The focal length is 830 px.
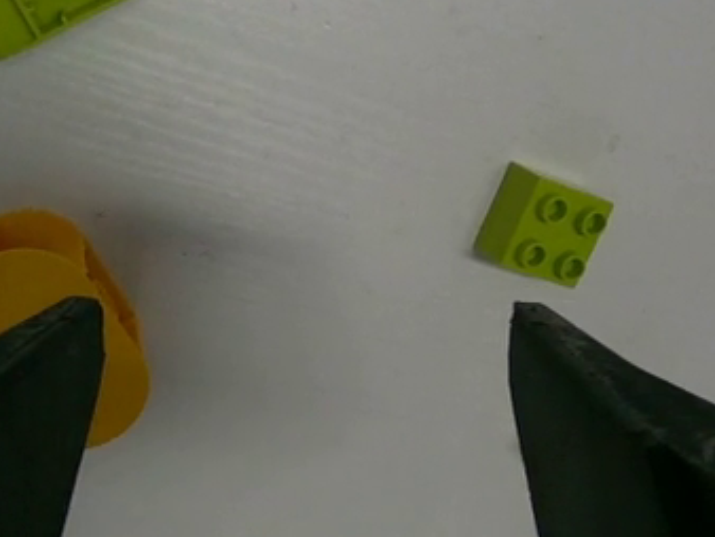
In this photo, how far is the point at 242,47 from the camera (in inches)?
9.12

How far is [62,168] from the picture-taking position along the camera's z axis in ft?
0.749

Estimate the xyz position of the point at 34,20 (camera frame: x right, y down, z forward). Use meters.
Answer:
(-0.078, -0.060, 0.196)

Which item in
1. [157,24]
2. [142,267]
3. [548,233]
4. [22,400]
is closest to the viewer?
[22,400]

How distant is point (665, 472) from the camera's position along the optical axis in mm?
80

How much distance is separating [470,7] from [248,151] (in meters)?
0.080

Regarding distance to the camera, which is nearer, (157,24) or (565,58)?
(157,24)

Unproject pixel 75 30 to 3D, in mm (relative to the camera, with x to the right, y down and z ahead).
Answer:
(-75, -63, 216)

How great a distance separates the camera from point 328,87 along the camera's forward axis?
0.245 meters

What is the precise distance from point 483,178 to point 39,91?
140 millimetres

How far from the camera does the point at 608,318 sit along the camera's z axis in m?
0.314

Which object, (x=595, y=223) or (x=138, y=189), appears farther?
(x=595, y=223)

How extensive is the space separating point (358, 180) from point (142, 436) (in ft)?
0.354

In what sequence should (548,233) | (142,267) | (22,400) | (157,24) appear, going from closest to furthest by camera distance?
(22,400) → (157,24) → (142,267) → (548,233)

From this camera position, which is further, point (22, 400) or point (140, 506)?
point (140, 506)

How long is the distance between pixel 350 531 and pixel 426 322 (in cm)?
8.7

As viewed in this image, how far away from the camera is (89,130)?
8.93 inches

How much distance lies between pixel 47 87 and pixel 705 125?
0.220m

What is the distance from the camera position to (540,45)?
26.2 centimetres

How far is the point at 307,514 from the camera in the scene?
30.3 cm

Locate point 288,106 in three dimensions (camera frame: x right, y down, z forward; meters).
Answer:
(-0.020, -0.048, 0.243)

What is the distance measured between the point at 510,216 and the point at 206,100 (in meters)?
0.103

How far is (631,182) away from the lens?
0.294 m
